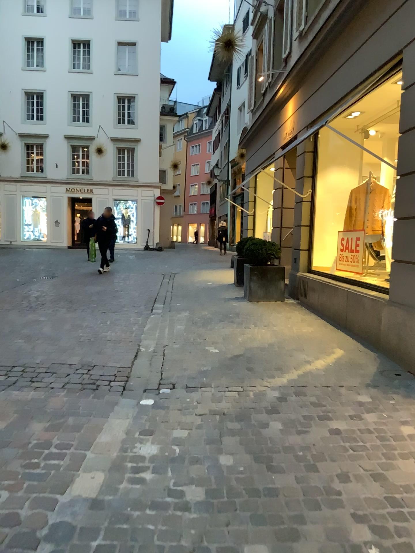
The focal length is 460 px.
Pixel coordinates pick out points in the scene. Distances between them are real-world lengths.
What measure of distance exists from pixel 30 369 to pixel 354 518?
276 cm

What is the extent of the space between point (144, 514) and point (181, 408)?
46.2 inches

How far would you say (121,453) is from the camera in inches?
98.0

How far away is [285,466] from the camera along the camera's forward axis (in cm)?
239

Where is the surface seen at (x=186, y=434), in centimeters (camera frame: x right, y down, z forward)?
(-12, 98, 276)

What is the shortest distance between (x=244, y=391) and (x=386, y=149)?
8.84 ft

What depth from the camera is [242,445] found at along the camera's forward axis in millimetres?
2633

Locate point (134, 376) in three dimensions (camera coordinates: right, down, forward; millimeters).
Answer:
(-591, 859, 3750)

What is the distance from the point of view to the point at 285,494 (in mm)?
2143

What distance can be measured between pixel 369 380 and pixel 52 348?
288 cm

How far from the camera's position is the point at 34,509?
1.97 metres

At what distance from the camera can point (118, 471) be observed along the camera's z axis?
7.60 ft

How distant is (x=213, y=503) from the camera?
2.07m

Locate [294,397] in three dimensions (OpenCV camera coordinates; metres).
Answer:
(0.64, 0.93, 3.36)

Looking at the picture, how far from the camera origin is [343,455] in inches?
98.2

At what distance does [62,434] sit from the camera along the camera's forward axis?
2662mm
